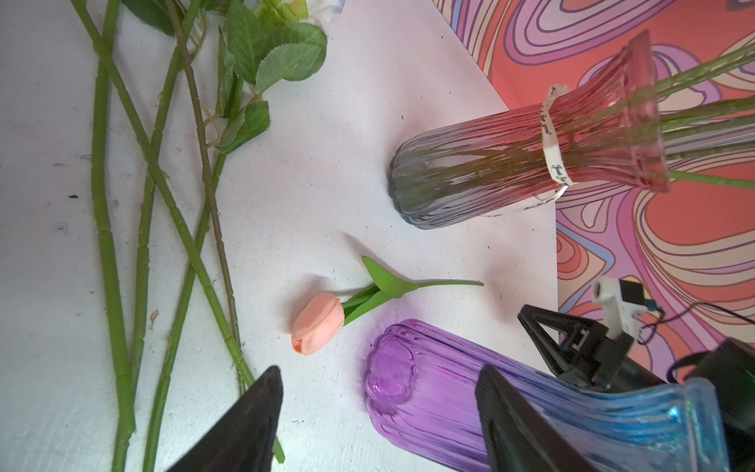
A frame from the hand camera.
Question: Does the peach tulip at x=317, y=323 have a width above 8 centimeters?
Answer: Nope.

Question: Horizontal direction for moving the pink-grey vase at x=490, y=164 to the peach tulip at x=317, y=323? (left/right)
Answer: Left.

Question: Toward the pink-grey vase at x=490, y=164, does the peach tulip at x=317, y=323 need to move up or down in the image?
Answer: Up.

